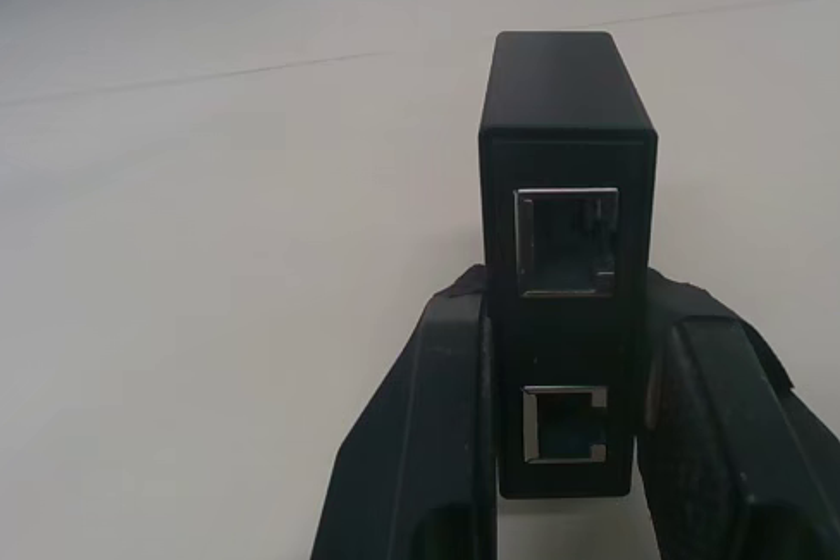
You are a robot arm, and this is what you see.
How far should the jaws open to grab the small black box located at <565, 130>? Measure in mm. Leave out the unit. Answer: 19
